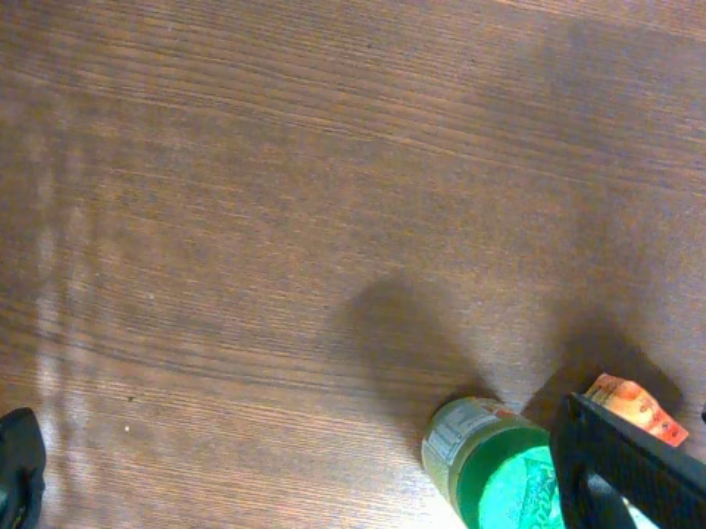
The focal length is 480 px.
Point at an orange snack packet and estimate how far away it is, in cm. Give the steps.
Location: (617, 394)
Opposite edges: (596, 381), (687, 435)
Size in the image = √((687 - 596)² + (435 - 381)²) = 106 px
Physical size ≈ 6.2 cm
Distance = focal length × physical size / size in the image = 480 × 6.2 / 106 = 28.1 cm
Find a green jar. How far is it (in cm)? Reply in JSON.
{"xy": [486, 447], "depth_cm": 23.8}
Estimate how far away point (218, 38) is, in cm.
29.9
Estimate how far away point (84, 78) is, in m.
0.295
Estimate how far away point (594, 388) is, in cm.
30.0
